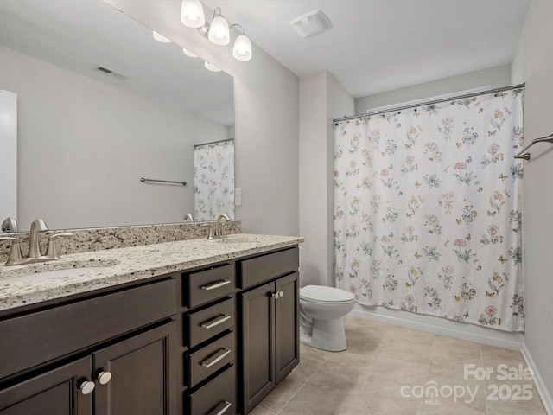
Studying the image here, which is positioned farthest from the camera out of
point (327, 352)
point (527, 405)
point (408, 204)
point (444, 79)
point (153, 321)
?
point (444, 79)

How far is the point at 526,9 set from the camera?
1.95 m

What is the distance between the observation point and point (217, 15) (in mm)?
1753

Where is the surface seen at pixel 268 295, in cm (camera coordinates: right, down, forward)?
(-4, 46, 154)

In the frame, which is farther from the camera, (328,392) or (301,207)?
(301,207)

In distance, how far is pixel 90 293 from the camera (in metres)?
0.80

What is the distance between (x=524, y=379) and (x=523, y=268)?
738 mm

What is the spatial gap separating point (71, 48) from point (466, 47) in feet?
9.20

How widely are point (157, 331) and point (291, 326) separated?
3.19 ft

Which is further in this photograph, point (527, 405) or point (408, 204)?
point (408, 204)

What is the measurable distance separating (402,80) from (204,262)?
2.91 meters

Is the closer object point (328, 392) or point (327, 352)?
point (328, 392)

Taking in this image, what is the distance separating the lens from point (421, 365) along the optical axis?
1960 mm

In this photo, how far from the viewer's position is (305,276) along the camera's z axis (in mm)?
2887

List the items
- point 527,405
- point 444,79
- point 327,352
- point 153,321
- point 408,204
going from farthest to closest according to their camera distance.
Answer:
point 444,79, point 408,204, point 327,352, point 527,405, point 153,321

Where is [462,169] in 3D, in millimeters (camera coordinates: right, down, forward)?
(1490, -308, 2330)

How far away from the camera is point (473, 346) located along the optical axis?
2.24 meters

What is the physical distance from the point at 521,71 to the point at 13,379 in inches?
126

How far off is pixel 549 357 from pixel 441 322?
975mm

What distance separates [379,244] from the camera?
8.80 feet

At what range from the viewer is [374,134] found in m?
2.70

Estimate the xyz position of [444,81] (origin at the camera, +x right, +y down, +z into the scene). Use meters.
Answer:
(1.74, -1.30, 3.01)

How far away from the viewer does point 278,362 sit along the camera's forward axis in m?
1.61
